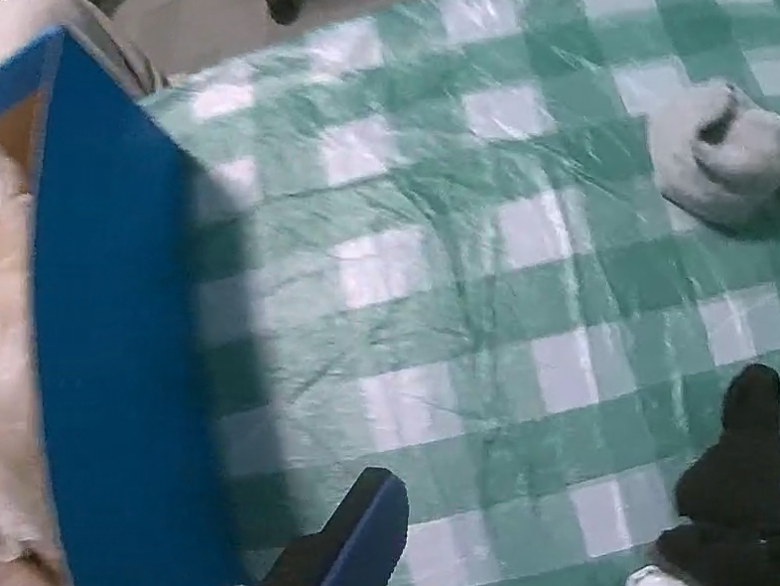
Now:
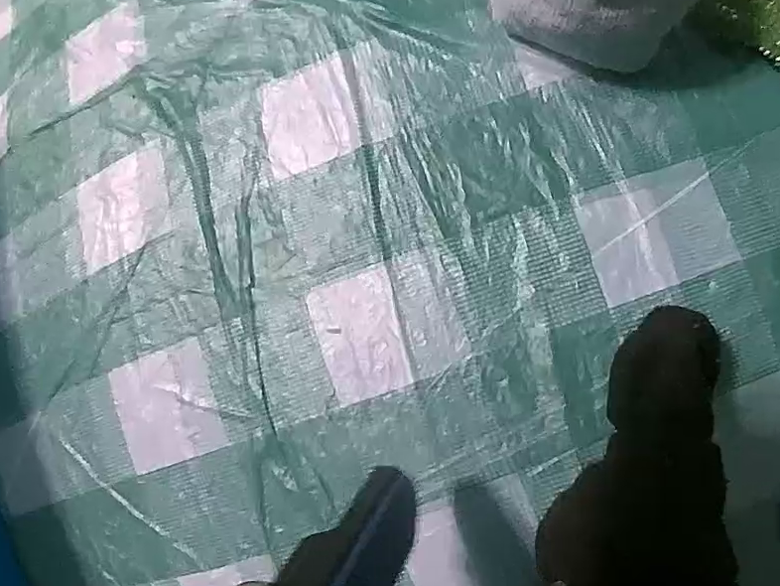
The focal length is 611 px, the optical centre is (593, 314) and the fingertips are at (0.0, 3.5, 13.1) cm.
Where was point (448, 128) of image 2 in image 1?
[626, 251]
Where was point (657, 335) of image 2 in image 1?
[751, 378]
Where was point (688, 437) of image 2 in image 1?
[768, 437]
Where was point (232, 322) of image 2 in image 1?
[475, 354]
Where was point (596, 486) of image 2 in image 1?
[713, 461]
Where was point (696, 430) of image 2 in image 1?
[772, 433]
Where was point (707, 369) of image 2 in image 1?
[777, 401]
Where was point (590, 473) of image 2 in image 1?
[708, 454]
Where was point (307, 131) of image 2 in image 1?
[532, 239]
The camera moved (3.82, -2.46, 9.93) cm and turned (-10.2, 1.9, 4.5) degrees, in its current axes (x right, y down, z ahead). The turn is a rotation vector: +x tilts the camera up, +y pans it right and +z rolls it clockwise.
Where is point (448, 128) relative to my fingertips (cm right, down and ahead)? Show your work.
Same point in image 1: (626, 251)
Lens distortion: small
Corrected for the turn = (626, 251) rotated by (10.2, -1.9, -4.5) degrees = (597, 136)
Disparity in x = 597 − 448 = 149 px
Pixels from centre = 597 − 593 = 4 px
Depth = (focal length × move right − pixels from centre × move ahead) / disparity = (611 × 3.82 − 4 × 9.93) / 149 = (2334.02 − 39.72) / 149 = 2294.3 / 149 = 15.4 cm
Right of the camera ≈ -3.9 cm
Down from the camera ≈ -4.9 cm
Offset = (right, down, depth) − fingertips = (-3.9, -4.9, 15.4) − (0.0, 3.5, 13.1) = (-3.9, -8.4, 2.3) cm
Would the fingertips close on that exact spot? no
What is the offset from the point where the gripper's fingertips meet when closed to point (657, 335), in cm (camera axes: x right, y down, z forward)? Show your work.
Same point in image 1: (751, 378)
Lens distortion: small
Corrected for the turn = (751, 378) rotated by (10.2, -1.9, -4.5) degrees = (730, 257)
Disparity in y = 257 − 335 = -78 px
Pixels from centre = 257 − 314 = -57 px
Depth = (focal length × move down − pixels from centre × move ahead) / disparity = (611 × (-2.46) − (-57) × 9.93) / (-78) = (-1503.06 − (-566.01)) / (-78) = -937.05 / (-78) = 12.0 cm
Right of the camera = (x − centre x) × depth / focal length = (657 − 593) × 12.0 / 611 = 1.3 cm
Down from the camera = (y − centre y) × depth / focal length = (335 − 314) × 12.0 / 611 = 0.4 cm
Offset = (right, down, depth) − fingertips = (1.3, 0.4, 12.0) − (0.0, 3.5, 13.1) = (1.3, -3.1, -1.1) cm
Would the fingertips close on that exact spot? no
